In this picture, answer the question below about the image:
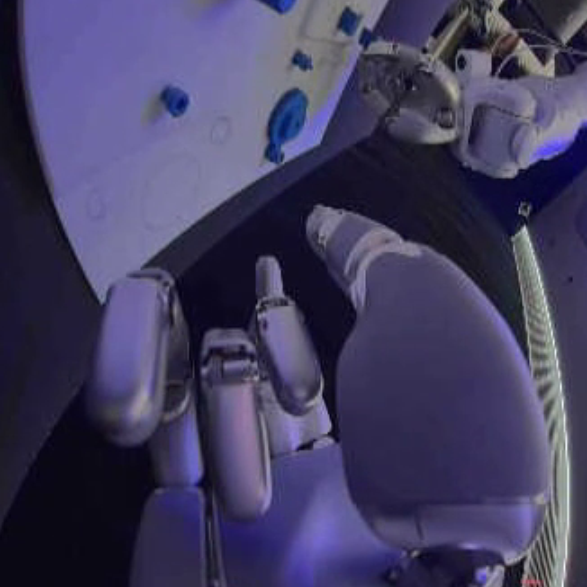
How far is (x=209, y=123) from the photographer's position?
0.191 metres

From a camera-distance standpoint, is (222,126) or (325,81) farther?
(325,81)

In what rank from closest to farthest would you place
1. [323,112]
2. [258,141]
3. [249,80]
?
[249,80] < [258,141] < [323,112]

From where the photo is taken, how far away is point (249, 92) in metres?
0.204

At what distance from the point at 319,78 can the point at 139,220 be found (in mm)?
255

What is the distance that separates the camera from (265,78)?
206 mm

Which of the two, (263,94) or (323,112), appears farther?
(323,112)

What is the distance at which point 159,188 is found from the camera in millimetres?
189

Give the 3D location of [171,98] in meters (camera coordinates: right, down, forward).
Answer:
(-0.077, -0.094, 0.123)

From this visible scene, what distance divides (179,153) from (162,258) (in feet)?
0.421

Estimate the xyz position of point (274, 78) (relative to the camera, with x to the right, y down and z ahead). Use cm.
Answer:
(-2.6, -17.5, 21.5)

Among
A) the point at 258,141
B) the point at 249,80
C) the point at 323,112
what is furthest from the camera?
the point at 323,112

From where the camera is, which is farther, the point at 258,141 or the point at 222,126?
the point at 258,141

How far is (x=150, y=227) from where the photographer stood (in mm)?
207

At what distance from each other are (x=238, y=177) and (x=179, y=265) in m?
0.126

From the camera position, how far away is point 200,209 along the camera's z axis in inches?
10.40

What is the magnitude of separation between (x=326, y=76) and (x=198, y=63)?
8.38 inches

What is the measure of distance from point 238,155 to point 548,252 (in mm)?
2498

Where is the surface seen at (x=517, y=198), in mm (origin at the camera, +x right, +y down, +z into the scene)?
(2216, -817, 1695)

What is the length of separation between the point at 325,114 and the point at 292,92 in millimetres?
142

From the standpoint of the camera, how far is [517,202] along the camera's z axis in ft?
5.618

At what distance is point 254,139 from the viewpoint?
26.6 centimetres

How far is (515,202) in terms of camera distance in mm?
1724
